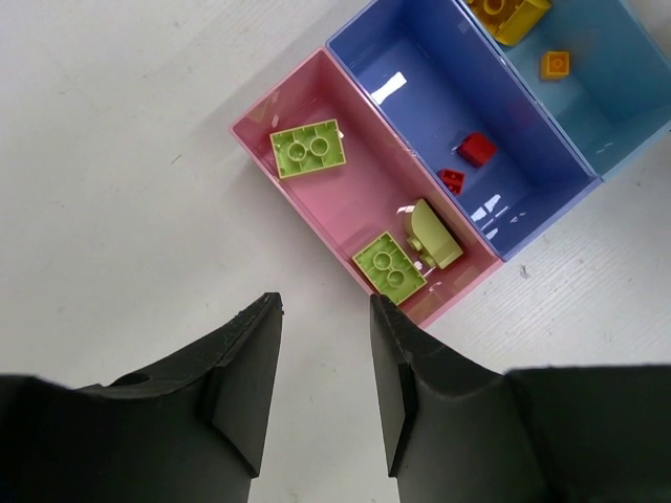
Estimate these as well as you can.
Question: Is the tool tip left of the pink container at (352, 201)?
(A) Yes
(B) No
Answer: (A)

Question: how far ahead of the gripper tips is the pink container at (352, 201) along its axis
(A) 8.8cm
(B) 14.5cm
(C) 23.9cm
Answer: (B)

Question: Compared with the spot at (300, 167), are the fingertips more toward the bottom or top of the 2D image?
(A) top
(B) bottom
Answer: (B)

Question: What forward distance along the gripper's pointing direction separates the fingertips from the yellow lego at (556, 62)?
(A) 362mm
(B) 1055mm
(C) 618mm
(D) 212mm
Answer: (D)

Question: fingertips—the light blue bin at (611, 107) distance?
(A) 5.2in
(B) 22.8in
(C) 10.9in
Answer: (C)

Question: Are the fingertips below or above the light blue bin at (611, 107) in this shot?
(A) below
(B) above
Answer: (A)

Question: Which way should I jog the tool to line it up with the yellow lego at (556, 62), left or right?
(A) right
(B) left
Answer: (A)

